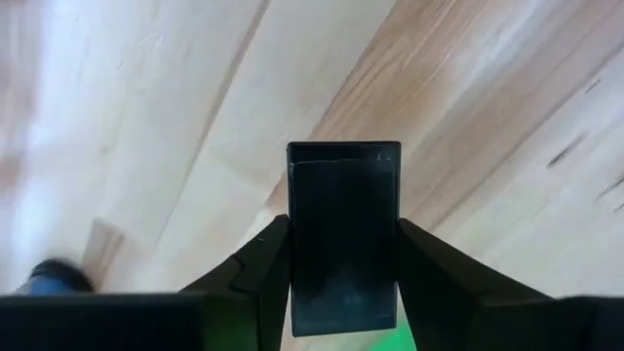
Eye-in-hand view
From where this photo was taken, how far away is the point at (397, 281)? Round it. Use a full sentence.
From the viewpoint of this photo, the point at (397, 281) is 10 centimeters away.
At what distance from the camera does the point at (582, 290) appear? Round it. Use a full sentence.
From the viewpoint of this photo, the point at (582, 290) is 16 centimeters away.
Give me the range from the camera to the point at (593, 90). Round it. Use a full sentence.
In camera coordinates, the point at (593, 90) has a depth of 12 centimeters.
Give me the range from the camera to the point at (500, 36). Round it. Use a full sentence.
The camera sees the point at (500, 36) at a depth of 12 centimeters.
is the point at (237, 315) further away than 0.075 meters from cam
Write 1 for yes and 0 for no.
0
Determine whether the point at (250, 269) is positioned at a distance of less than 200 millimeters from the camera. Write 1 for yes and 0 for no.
1
